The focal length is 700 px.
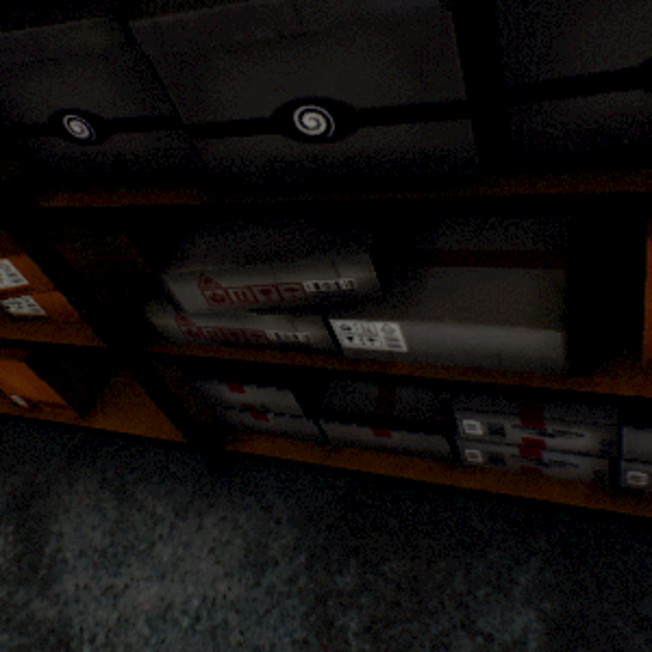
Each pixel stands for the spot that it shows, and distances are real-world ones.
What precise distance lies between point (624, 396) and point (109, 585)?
1268 millimetres

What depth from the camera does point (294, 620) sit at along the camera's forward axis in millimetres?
1567

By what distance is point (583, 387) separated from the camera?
1.11m

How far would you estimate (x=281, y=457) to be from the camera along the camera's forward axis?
1669 millimetres

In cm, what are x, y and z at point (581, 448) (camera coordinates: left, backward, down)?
(-46, -137, 21)

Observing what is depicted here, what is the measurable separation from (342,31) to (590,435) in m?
0.90

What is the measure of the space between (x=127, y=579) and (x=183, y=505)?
0.70 feet

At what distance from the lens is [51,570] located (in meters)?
1.79

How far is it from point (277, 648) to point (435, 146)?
1.17m

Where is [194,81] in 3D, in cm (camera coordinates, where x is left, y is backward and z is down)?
(16, -81, -30)

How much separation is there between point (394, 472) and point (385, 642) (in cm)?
33

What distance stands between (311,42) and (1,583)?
5.48ft

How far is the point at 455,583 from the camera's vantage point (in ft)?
5.02

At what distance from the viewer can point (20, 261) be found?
135 cm

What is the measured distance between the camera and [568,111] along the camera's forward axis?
752 mm

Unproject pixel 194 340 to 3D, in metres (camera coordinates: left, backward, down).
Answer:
(0.26, -1.36, 0.02)

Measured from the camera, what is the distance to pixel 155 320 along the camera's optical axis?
1339 millimetres

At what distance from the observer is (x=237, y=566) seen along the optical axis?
167 cm
